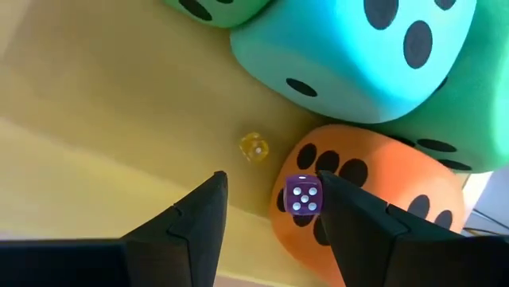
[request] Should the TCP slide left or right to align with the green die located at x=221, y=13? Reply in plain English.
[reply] I'd say left.
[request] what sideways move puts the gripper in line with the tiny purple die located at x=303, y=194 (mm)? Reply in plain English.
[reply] About 9 mm right, I think.
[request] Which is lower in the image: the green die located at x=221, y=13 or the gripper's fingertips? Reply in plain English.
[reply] In the image, the gripper's fingertips appear lower than the green die located at x=221, y=13.
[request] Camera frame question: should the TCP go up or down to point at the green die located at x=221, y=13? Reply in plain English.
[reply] Needs to go up.
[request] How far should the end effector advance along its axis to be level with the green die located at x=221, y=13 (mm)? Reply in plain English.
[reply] About 18 mm along the axis.
